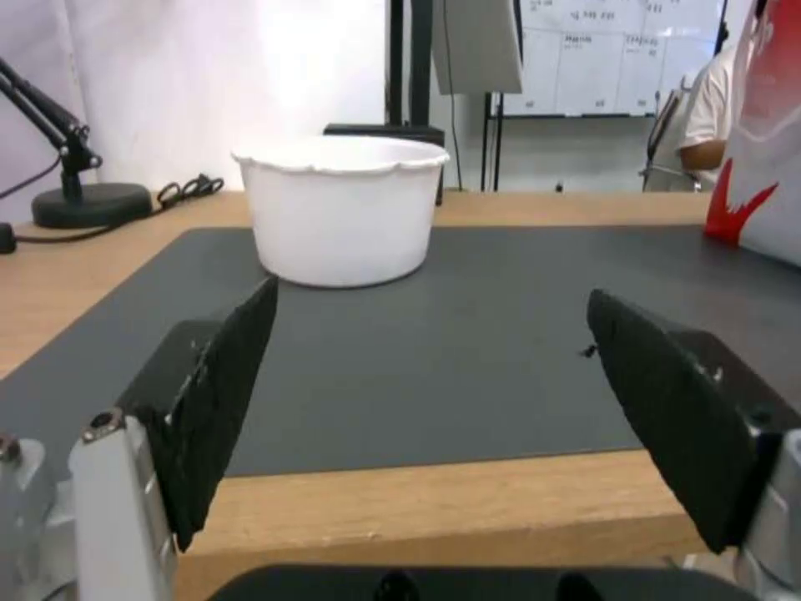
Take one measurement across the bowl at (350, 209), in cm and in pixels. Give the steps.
Real size ≈ 18.5 cm
Endpoints: (249, 209), (434, 209)
Apparent size = 434 - 249 = 185 px
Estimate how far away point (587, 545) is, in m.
0.192
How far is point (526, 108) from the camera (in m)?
2.819
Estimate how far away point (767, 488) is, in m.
0.071
